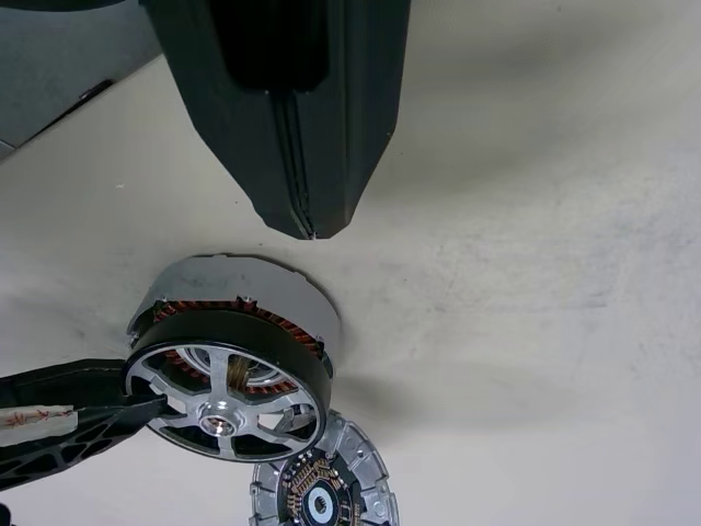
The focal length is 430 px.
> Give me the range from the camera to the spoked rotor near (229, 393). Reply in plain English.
That's 0.170 metres.
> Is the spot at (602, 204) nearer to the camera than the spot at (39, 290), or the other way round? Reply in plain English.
The spot at (602, 204) sits closer.
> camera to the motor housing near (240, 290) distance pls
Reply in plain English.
Maybe 0.167 metres.
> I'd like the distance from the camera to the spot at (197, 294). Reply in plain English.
0.167 metres, roughly.
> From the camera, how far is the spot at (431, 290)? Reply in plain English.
0.186 metres from the camera.
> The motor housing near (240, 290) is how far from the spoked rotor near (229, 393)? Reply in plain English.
I get 0.042 metres.
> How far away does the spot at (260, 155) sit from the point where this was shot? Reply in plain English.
Close to 0.066 metres.
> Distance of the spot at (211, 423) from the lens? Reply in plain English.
Roughly 0.178 metres from the viewpoint.
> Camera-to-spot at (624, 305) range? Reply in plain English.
Around 0.180 metres.
